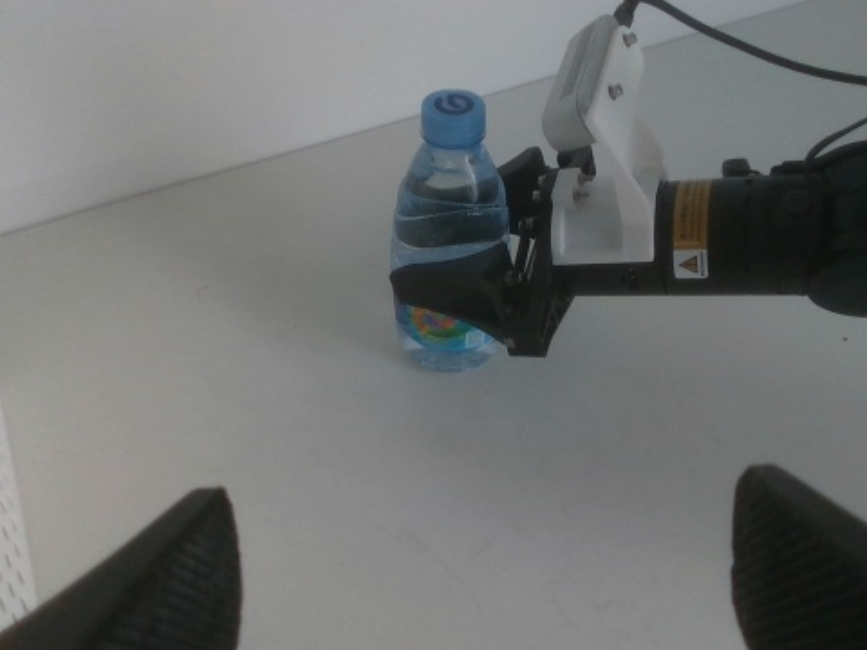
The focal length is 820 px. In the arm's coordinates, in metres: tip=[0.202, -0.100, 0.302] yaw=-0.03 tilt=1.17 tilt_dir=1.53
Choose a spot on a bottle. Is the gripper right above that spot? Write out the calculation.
Bottle: pixel (452, 244)
Going straight down, the gripper lands: below the image
Offset right in the image ≈ -0.010 m
Offset up in the image ≈ 0.254 m
Image right, in the arm's axes = (cos(yaw), sin(yaw)) = (cos(-0.03), sin(-0.03)) = (1.000, -0.030)
Image up, in the arm's axes = (-sin(yaw), cos(yaw)) = (0.030, 1.000)
Move = offset right × image right + offset up × image up = -0.010 × (1.000, -0.030) + 0.254 × (0.030, 1.000) = (-0.002, 0.254) m
Goal = tip + move = (0.202, -0.100) + (-0.002, 0.254) = (0.200, 0.154) m
Length of the move = √((-0.002)² + 0.254²) = 0.254 m
Lined up (within 0.02 m)? 0.254 ≥ 0.02, so no
